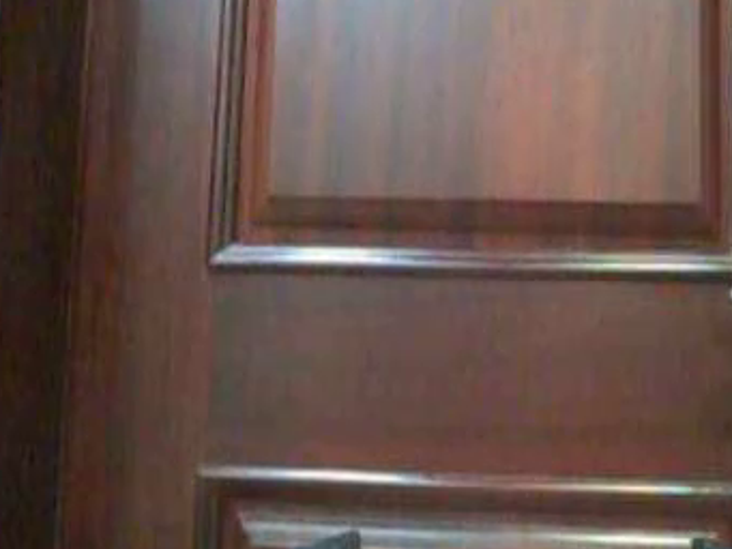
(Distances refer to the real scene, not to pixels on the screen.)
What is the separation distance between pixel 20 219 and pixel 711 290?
522 millimetres

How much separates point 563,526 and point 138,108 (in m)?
0.43

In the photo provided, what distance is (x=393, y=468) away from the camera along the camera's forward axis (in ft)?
1.80

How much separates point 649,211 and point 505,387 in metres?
0.16

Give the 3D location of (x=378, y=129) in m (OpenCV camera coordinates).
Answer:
(0.014, -0.089, 0.588)

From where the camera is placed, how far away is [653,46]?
54.4 centimetres

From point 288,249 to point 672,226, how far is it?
31.0 cm

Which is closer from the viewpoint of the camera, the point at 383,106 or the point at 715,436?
the point at 715,436

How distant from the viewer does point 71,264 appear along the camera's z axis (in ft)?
2.01

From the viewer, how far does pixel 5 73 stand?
1.834ft

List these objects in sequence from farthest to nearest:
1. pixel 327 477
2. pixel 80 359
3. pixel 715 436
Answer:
pixel 80 359
pixel 327 477
pixel 715 436

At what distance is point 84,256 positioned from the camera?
0.62m

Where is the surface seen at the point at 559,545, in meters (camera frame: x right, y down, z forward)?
(0.148, 0.156, 0.514)

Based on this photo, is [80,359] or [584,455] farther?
[80,359]

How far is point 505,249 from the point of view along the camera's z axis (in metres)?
0.55

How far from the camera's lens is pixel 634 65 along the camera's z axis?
0.55 metres

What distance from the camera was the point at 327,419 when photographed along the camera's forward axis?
1.855 feet

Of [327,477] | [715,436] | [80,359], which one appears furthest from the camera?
[80,359]

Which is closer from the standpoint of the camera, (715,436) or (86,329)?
(715,436)

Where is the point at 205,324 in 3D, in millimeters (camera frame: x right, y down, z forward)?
(-126, 31, 597)

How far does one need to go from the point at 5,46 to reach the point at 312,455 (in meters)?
0.31

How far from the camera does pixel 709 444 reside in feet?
1.62

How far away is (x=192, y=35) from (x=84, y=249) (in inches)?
6.30
